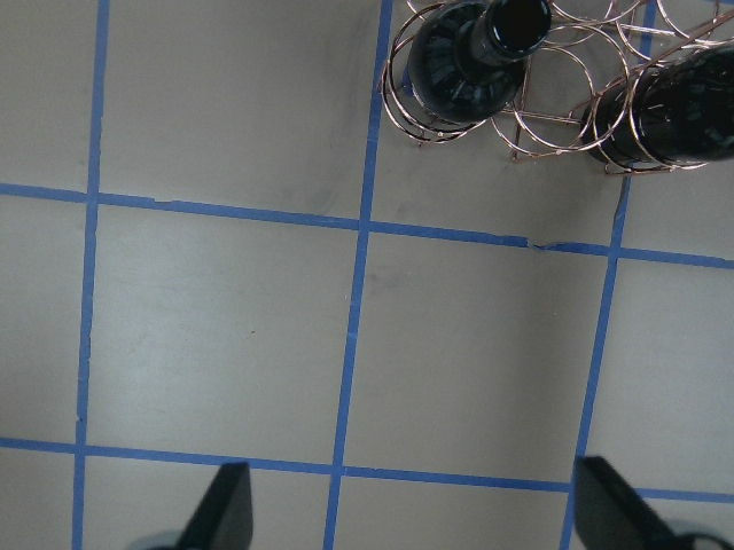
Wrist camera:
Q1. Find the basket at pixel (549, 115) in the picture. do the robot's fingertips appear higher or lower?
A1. lower

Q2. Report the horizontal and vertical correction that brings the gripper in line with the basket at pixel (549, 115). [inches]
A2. 5.9 inches to the right; 6.8 inches up

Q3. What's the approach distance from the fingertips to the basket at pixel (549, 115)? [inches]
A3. 13.1 inches

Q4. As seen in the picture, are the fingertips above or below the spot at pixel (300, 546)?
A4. above

